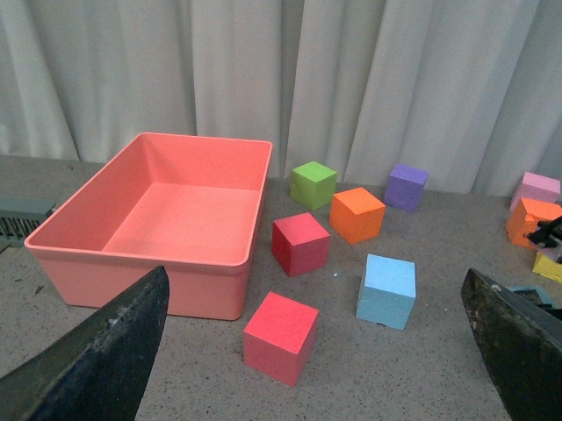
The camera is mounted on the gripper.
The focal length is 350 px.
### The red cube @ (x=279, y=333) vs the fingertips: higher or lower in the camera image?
lower

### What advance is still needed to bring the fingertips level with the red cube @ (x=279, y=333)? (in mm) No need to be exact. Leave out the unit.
160

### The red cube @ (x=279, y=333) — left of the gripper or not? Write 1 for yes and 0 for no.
1

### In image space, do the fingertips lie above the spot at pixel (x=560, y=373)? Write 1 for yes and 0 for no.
1

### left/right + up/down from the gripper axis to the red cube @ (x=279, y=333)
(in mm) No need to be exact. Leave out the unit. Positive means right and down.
(-11, 204)

